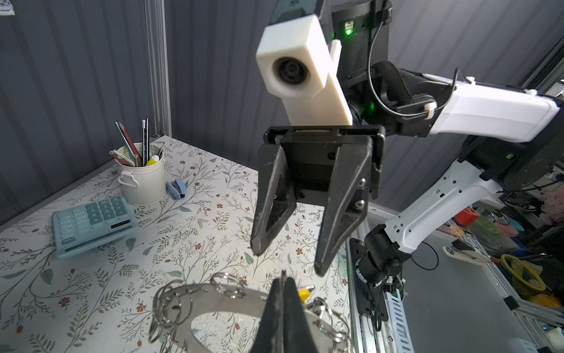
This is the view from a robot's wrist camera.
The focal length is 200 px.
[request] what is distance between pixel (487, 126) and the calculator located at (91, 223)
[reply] 70.0 centimetres.
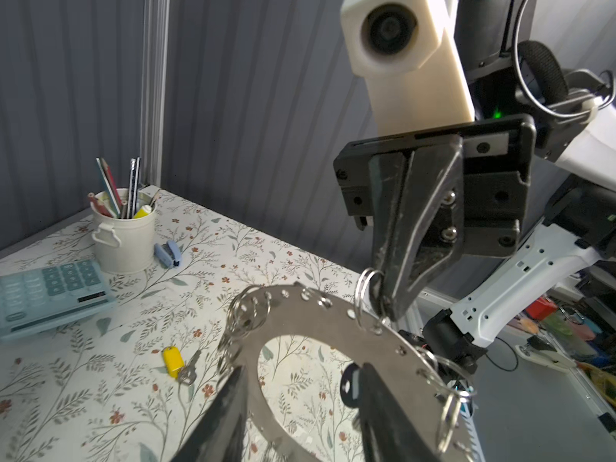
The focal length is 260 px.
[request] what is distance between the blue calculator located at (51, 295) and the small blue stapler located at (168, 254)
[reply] 17.4 centimetres.
